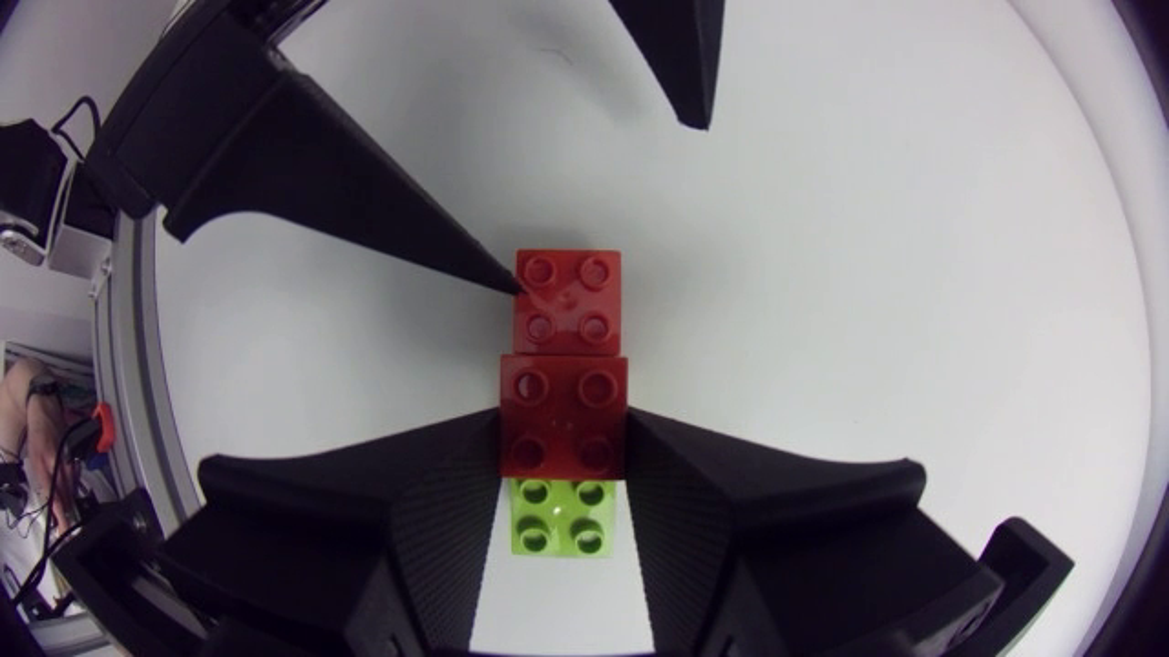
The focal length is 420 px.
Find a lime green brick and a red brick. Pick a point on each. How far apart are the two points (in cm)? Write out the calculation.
Lime green brick: pixel (565, 513), depth ≈ 11.3 cm
Red brick: pixel (568, 298), depth ≈ 11.9 cm
Difference across the image ≈ 6.4 cm
Depth difference = 11.9 - 11.3 = 0.6 cm
Total distance = √(difference across the image² + depth difference²) = √(6.4² + 0.6²) = 6.4 cm
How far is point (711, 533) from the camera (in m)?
0.046
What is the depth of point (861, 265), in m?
0.139
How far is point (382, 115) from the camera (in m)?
0.175
